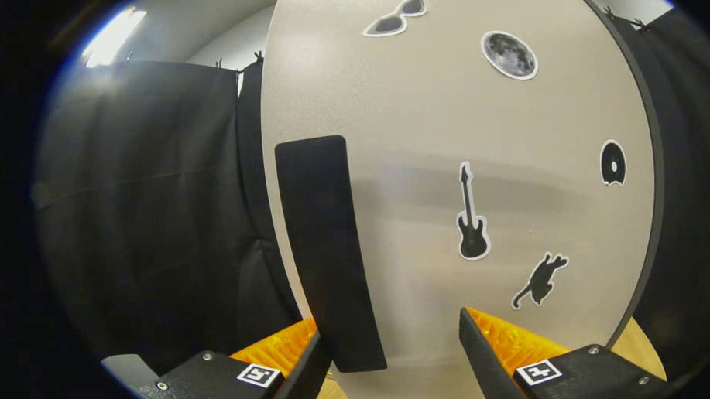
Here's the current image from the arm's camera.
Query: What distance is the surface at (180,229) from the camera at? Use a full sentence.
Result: The distance between the lens and the surface at (180,229) is 81.0 centimeters.
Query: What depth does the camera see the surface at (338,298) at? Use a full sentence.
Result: The surface at (338,298) has a depth from the camera of 10.9 centimeters.
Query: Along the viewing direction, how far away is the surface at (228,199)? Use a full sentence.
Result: In this image, the depth of the surface at (228,199) is roughly 92.4 centimeters.
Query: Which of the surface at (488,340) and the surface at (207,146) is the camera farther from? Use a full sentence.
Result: Comparing the surface at (488,340) with the surface at (207,146), the object at greater depth is the surface at (207,146).
